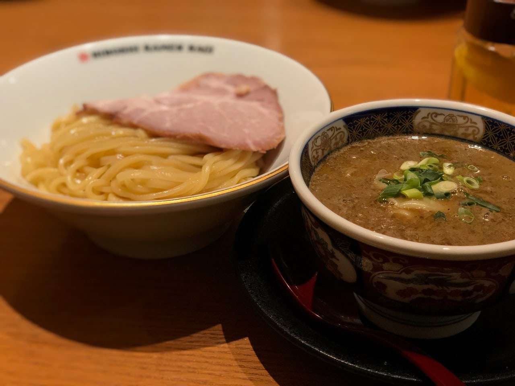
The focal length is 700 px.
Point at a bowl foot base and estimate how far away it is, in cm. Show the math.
Pixel: (159, 244)
Endpoints: (93, 242), (226, 230)
Size in the image = √((226 − 93)² + (242 − 230)²) = 134 px
True size ≈ 7.9 cm
Distance = focal length × true size / size in the image = 700 × 7.9 / 134 = 41.3 cm
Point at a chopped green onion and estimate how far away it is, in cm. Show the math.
Pixel: (483, 202)
Endpoints: (463, 193), (500, 210)
Size in the image = √((500 − 463)² + (210 − 193)²) = 41 px
True size ≈ 2.0 cm
Distance = focal length × true size / size in the image = 700 × 2.0 / 41 = 34.1 cm
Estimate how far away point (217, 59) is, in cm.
54.2
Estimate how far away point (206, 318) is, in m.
0.377
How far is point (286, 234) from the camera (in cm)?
38.2
